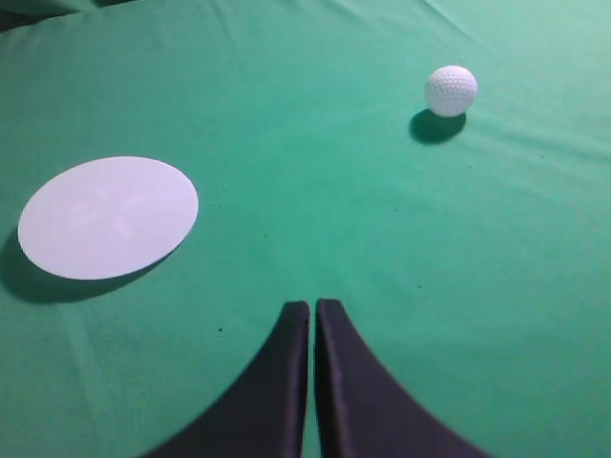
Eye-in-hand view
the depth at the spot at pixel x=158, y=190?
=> The range from the camera to the spot at pixel x=158, y=190 is 13.7 inches.
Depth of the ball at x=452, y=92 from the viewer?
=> From the lens, the ball at x=452, y=92 is about 14.1 inches away.
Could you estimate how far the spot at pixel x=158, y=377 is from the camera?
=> From the lens, the spot at pixel x=158, y=377 is about 10.0 inches away.
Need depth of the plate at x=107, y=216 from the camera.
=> The plate at x=107, y=216 appears at a camera distance of 13.0 inches.
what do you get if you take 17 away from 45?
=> 45 minus 17 is 28.
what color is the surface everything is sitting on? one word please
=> green
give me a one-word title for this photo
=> minimalism
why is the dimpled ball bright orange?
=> it isn't orange, the dimpled ball is white.
